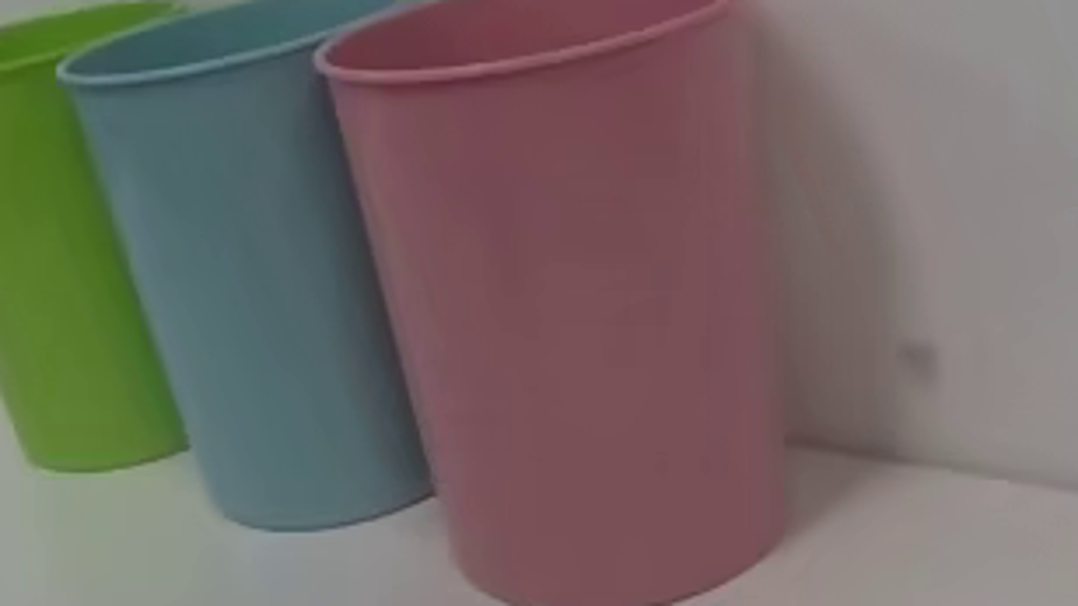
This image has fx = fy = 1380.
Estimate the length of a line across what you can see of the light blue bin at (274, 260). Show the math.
Physical size ≈ 25.7 cm
Edge pixels: (236, 5), (252, 527)
Size in pixels = √((252 - 236)² + (527 - 5)²) = 522 px
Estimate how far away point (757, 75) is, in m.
0.568
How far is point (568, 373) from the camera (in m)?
0.492
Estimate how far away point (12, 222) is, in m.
0.678
